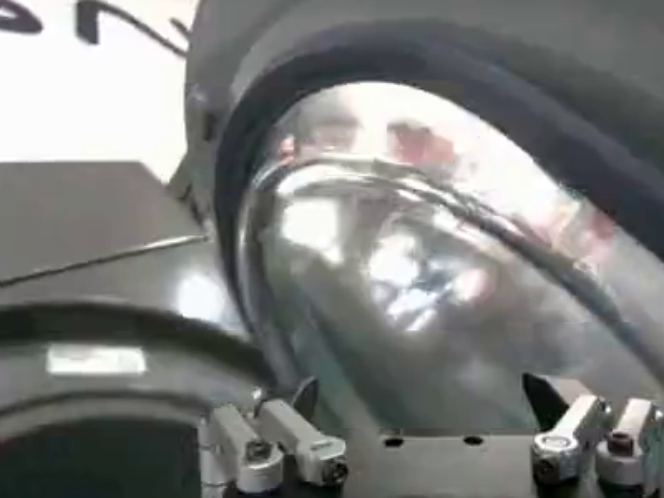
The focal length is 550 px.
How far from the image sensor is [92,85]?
2.015 m

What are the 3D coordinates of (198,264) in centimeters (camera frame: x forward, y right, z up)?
(59.0, -13.7, -1.7)

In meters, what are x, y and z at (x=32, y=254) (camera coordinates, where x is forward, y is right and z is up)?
(0.480, -0.244, -0.005)

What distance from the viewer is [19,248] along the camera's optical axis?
18.85 inches

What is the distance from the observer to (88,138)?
1.819 meters

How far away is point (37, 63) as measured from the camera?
6.328ft

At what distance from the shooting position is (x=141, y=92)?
217.4 cm

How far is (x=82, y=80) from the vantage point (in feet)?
6.583

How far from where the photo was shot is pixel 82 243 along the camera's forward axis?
0.518 m

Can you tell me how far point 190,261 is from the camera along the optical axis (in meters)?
0.588

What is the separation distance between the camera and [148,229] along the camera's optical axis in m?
0.581
